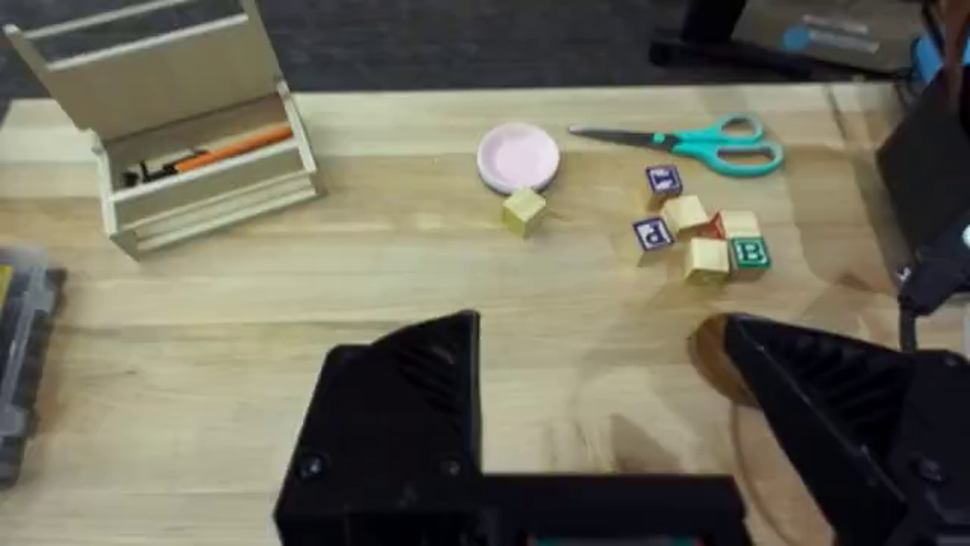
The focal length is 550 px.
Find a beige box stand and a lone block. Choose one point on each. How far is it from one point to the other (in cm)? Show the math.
Beige box stand: at (165, 122), depth ≈ 53.6 cm
Lone block: at (523, 208), depth ≈ 49.9 cm
Difference across the image ≈ 35.6 cm
Depth difference = 53.6 - 49.9 = 3.7 cm
Straight-line distance = √(difference across the image² + depth difference²) = √(35.6² + 3.7²) = 35.8 cm
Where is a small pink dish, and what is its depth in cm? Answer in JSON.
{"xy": [519, 155], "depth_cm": 55.9}
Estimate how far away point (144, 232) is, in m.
0.52
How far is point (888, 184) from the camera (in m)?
0.49
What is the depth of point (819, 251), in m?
0.51
